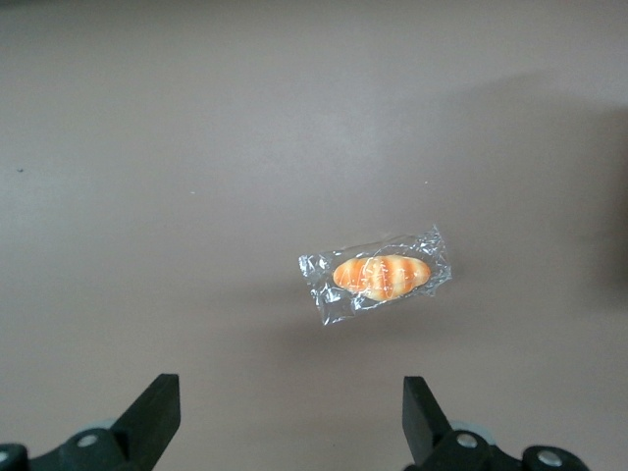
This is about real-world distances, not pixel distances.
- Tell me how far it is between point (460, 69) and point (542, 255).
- about 11.2 inches
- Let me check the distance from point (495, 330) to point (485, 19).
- about 17.0 inches
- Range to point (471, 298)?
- about 21.7 inches
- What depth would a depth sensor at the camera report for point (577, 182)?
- about 20.7 inches
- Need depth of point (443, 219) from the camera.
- about 21.3 inches
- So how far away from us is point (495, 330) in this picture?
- about 21.8 inches
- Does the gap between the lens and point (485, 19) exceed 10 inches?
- yes
